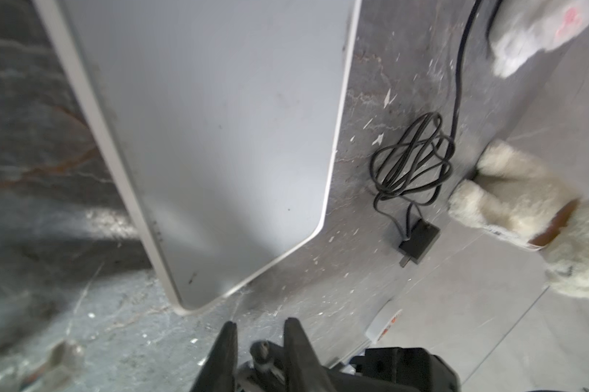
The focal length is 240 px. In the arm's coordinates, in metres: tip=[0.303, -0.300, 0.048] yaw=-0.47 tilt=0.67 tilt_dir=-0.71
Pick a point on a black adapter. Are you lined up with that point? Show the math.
Black adapter: pixel (413, 248)
Going straight down, the gripper lands at: (212, 274)
Error right in the picture ~ 0.270 m
Error up in the picture ~ -0.140 m, after correcting for the viewing angle (in raw pixels, the point is above the landing spot)
Picture right, in the arm's axes = (cos(yaw), sin(yaw)) = (cos(-0.47), sin(-0.47)) = (0.892, -0.453)
Picture up, in the arm's axes = (-sin(yaw), cos(yaw)) = (0.453, 0.892)
Move = error right * picture right + error up * picture up = 0.270 * (0.892, -0.453) + (-0.140) * (0.453, 0.892) = (0.177, -0.247) m
Goal = tip + move = (0.303, -0.300) + (0.177, -0.247) = (0.480, -0.547) m
Length of the move = sqrt(0.177**2 + (-0.247)**2) = 0.304 m
Lined up (within 0.02 m)? 0.304 >= 0.02, so no
